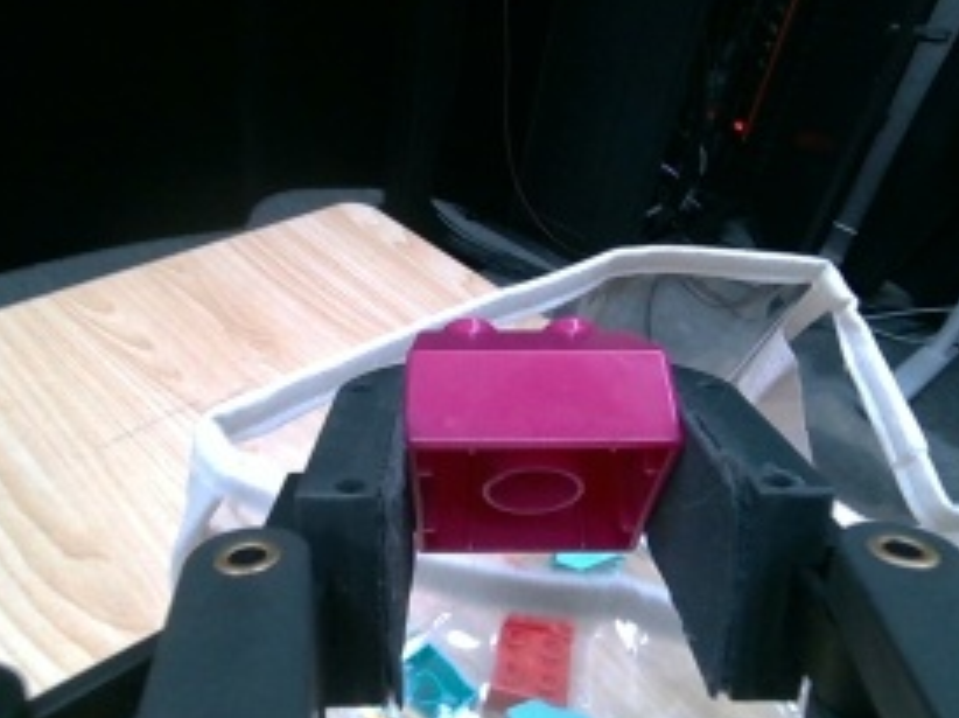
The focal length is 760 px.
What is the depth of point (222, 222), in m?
1.560
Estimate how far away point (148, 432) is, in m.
0.431
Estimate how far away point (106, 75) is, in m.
1.247
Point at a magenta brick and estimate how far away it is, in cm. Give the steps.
Pixel: (537, 446)
Endpoints: (407, 436), (680, 436)
Apparent span = 680 - 407 = 273 px
True span ≈ 3.2 cm
Distance from the camera = focal length × true span / apparent span = 760 × 3.2 / 273 = 8.9 cm
